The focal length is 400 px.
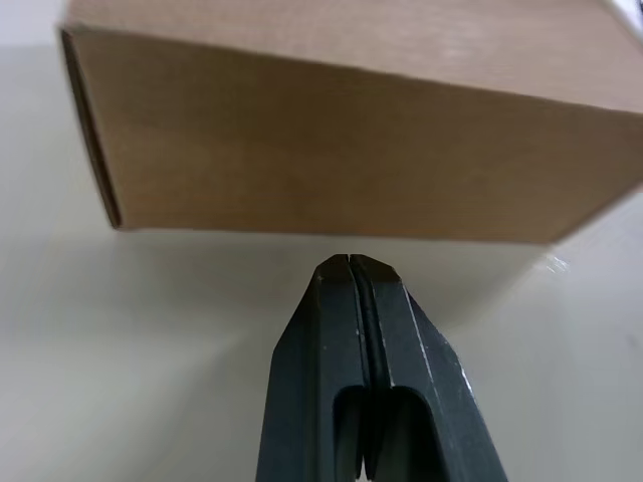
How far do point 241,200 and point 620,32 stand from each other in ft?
0.394

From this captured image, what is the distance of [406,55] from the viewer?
7.5 centimetres

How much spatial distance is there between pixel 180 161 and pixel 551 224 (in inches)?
4.67

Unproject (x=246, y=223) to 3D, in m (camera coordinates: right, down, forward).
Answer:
(-0.020, -0.005, 0.106)

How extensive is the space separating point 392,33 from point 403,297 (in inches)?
2.04

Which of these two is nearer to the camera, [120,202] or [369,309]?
[369,309]

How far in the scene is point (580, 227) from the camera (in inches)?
5.37

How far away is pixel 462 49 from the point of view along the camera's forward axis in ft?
0.268

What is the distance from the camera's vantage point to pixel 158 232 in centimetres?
10.6

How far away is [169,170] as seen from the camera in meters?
0.087

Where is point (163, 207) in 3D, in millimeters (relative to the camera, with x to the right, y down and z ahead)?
(-39, -9, 99)

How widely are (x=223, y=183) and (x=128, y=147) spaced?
2.1 cm

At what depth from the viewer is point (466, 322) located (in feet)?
0.391

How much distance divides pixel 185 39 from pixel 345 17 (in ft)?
0.106

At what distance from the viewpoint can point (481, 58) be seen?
0.269 ft

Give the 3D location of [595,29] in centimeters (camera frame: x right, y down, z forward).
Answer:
(7.8, -6.1, 11.1)

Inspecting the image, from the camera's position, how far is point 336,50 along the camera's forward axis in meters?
0.069

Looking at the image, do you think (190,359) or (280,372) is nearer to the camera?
(280,372)

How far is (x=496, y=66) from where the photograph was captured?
8.2 centimetres
